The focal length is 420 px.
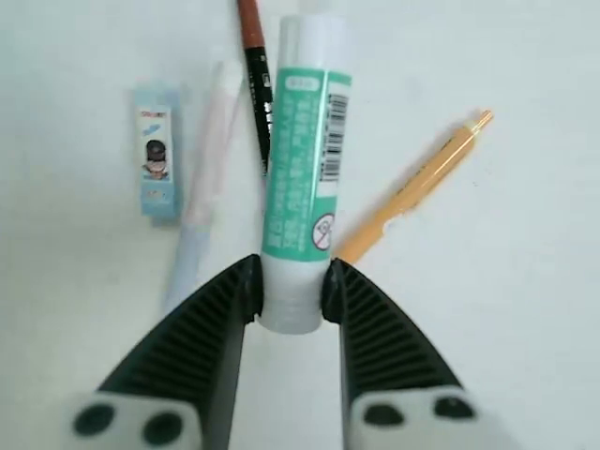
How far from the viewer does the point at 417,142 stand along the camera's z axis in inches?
8.15

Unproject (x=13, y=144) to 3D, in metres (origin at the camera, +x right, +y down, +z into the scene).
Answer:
(-0.144, -0.039, 0.206)

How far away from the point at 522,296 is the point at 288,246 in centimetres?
15.7

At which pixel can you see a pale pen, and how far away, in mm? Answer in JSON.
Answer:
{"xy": [202, 205], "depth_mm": 207}

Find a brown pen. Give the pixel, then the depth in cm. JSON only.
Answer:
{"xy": [255, 75], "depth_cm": 19.6}

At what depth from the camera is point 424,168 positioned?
0.208 metres

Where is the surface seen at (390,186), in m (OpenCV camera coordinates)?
(0.041, -0.020, 0.212)

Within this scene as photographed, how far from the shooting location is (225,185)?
0.211m

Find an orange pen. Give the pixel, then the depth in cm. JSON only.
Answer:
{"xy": [412, 192], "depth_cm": 20.9}

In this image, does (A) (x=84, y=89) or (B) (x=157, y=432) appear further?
(A) (x=84, y=89)

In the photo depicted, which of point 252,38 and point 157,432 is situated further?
point 252,38

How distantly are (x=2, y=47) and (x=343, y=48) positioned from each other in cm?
17.4

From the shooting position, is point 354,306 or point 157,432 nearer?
point 157,432

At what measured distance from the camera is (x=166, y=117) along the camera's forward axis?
0.197 metres

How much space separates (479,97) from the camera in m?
0.203

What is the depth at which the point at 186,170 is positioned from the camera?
0.685ft

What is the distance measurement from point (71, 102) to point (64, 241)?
0.070m

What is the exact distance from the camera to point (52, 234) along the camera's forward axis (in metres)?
0.217

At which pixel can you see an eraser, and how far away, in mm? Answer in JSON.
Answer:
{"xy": [157, 156], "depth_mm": 199}

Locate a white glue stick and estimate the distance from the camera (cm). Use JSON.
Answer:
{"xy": [300, 159], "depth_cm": 12.3}

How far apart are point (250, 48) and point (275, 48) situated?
0.039 feet

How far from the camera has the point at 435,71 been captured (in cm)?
20.0
